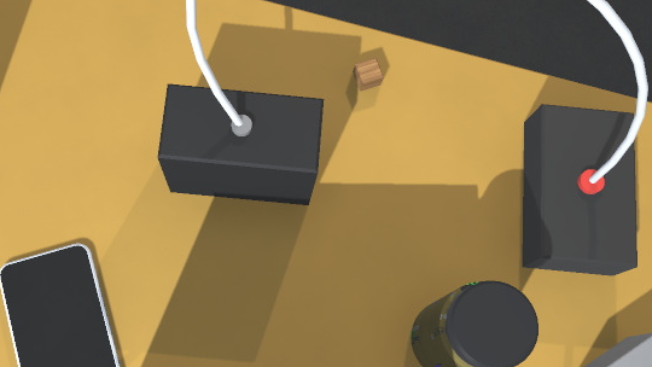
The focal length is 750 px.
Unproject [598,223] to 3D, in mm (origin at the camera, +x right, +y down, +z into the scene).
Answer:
(202, 31, 576)

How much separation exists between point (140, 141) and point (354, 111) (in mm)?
177

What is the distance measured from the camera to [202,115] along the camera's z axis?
1.709 ft

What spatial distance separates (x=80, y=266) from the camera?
56.3 centimetres

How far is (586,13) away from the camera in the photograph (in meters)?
1.615

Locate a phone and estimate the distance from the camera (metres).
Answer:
(64, 349), 0.545 metres

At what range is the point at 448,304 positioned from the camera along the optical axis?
1.615 ft

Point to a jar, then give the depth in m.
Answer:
[475, 331], 0.471 m

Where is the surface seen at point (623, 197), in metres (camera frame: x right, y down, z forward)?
(0.223, 0.011, 0.584)

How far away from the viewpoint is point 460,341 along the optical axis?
1.537 ft

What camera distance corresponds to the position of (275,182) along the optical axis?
0.548 meters

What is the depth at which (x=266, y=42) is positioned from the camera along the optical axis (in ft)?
2.100

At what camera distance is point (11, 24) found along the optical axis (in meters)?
0.623
